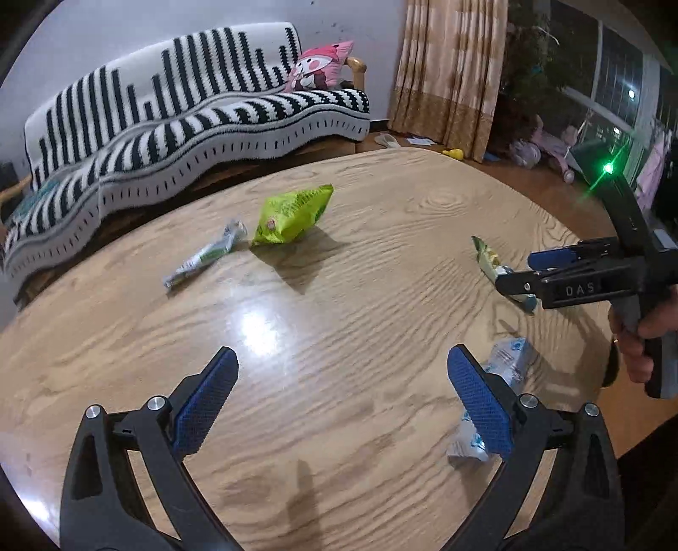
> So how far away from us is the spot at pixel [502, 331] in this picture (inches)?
It's 8.0 in away.
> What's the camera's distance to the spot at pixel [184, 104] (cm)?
86.0 cm or so.
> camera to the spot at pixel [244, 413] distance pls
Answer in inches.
Roughly 6.2 in from the viewpoint.
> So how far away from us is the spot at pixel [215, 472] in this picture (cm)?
Somewhere near 12.3 cm.
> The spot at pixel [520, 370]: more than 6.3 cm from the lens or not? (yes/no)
yes
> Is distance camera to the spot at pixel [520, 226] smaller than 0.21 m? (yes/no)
no
